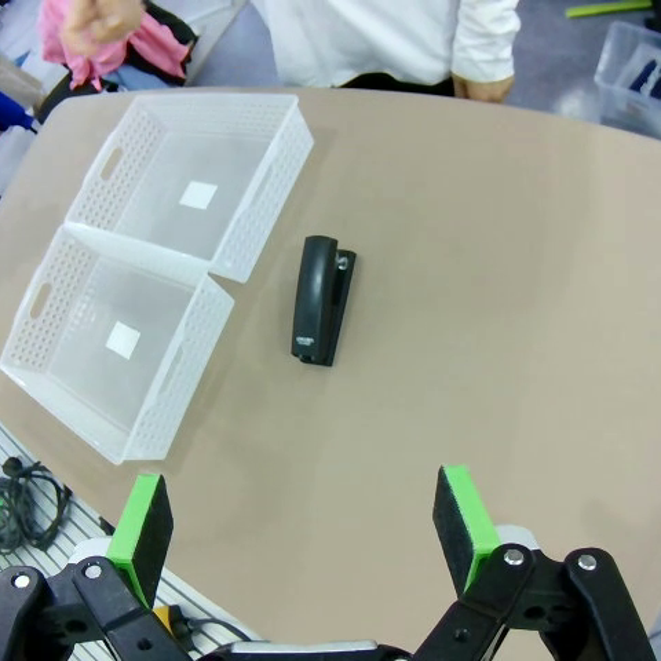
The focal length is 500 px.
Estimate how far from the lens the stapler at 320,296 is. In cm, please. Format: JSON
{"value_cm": 44.7}
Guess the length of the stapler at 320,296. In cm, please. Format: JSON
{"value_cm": 11.4}
